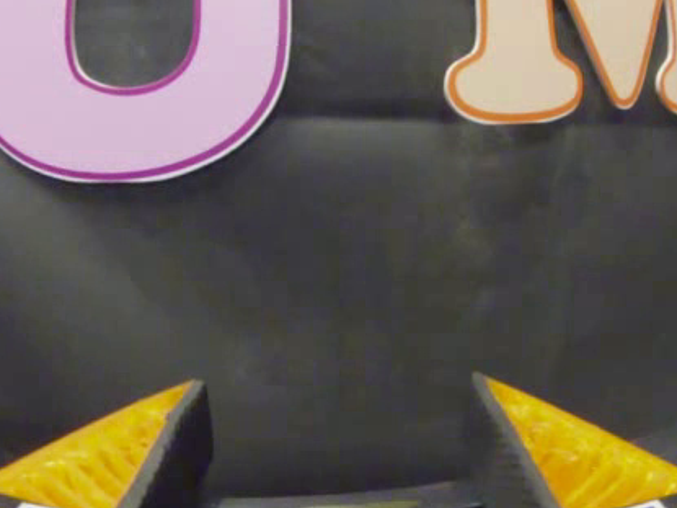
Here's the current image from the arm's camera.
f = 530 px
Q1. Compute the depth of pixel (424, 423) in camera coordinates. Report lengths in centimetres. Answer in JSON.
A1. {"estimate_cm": 41}

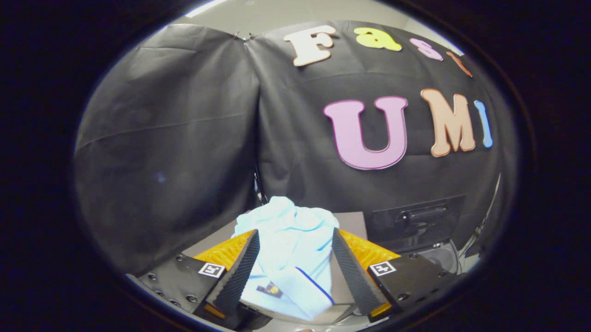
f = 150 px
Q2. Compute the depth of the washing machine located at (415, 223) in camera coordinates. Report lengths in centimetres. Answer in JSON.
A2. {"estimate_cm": 32}

